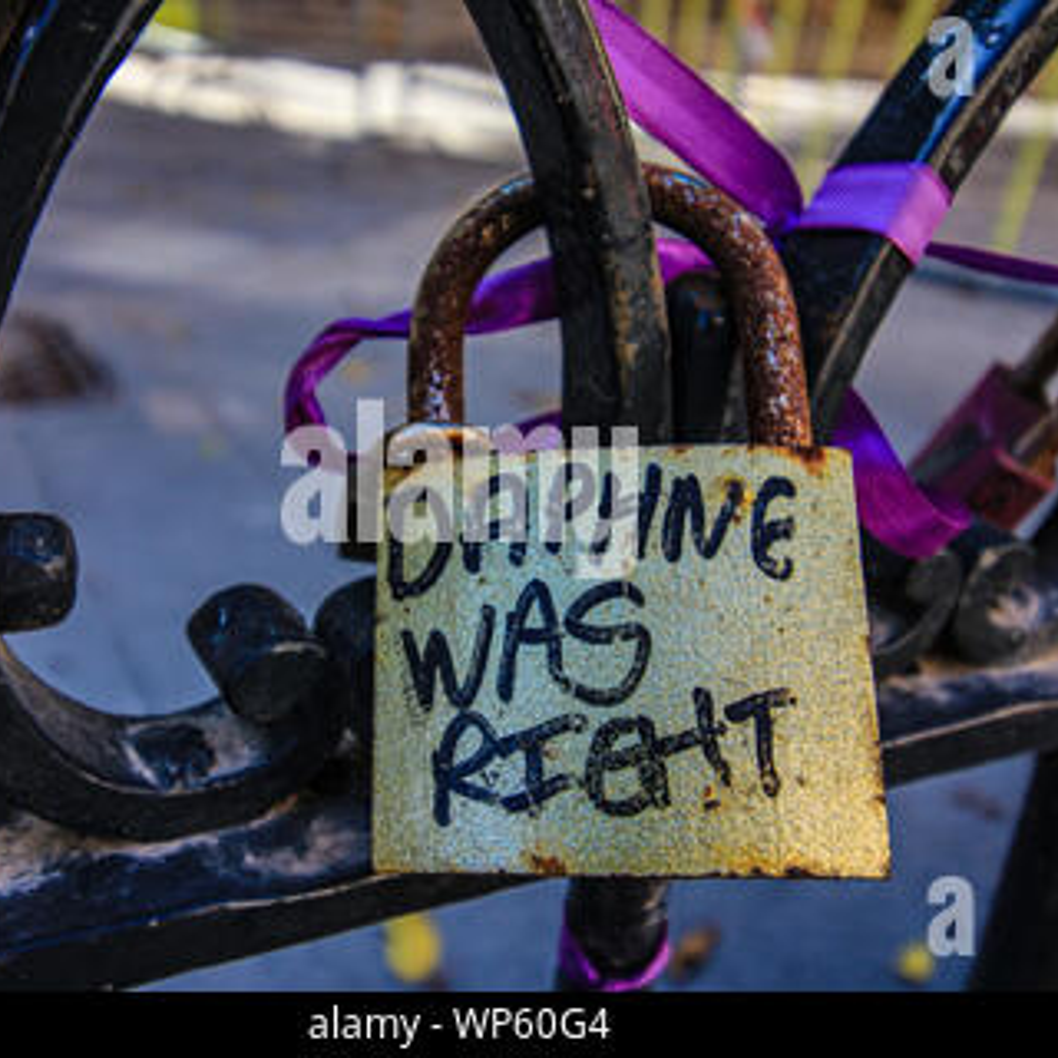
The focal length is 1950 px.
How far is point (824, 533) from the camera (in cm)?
20.0
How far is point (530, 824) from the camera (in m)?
0.200
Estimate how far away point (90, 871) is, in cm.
21.1
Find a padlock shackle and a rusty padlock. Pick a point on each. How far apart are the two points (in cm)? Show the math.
Padlock shackle: pixel (669, 209), depth ≈ 21.0 cm
Rusty padlock: pixel (626, 619), depth ≈ 19.9 cm
Difference in the image plane ≈ 4.4 cm
Depth difference = 21.0 - 19.9 = 1.1 cm
Distance = sqrt(difference in the image plane^2 + depth difference^2) = sqrt(4.4^2 + 1.1^2) = 4.5 cm
